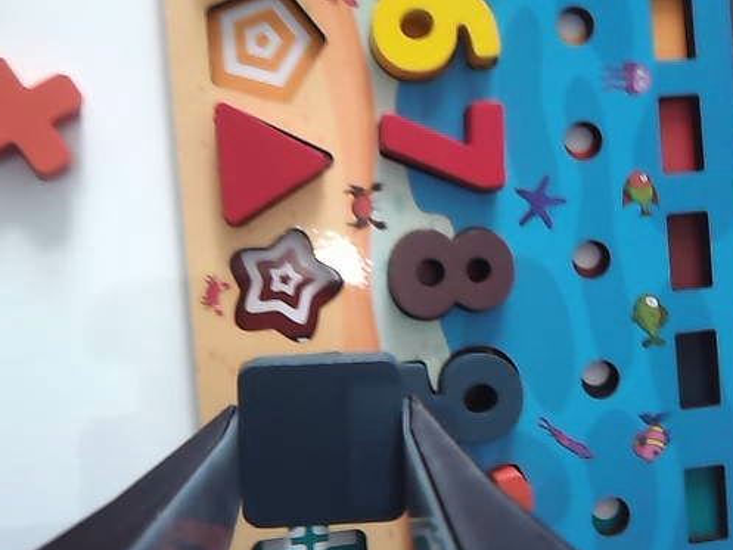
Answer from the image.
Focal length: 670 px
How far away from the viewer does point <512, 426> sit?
0.191 m
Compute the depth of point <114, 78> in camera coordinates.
0.184 m
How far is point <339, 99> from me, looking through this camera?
0.190 m
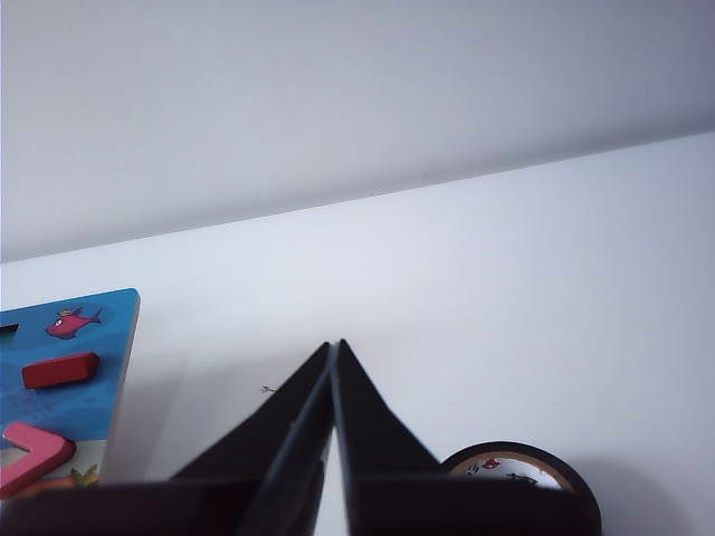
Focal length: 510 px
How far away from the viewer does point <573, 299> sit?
0.338 m
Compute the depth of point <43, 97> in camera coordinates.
0.502 m
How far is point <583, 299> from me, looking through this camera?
0.336 m
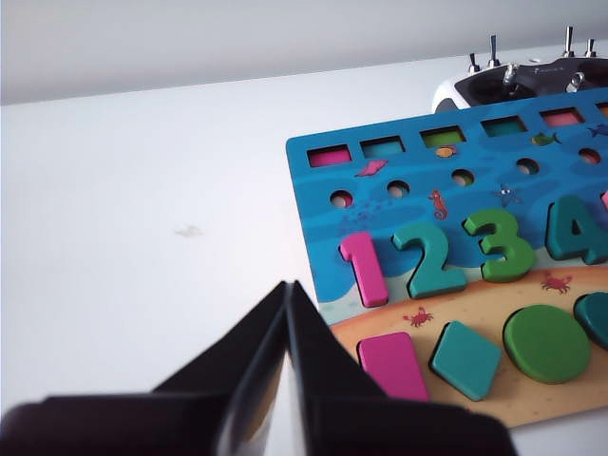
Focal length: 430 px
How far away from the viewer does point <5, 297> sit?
0.264 m
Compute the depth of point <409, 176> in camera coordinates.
0.246 m
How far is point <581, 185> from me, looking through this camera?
0.239 m
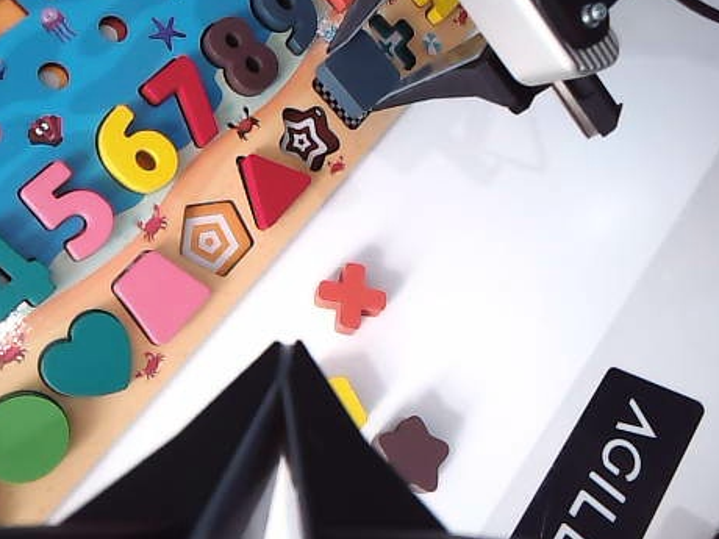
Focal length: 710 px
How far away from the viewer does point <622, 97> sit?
0.423 m
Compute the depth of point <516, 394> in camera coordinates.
0.341 m
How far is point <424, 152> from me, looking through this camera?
0.370 m
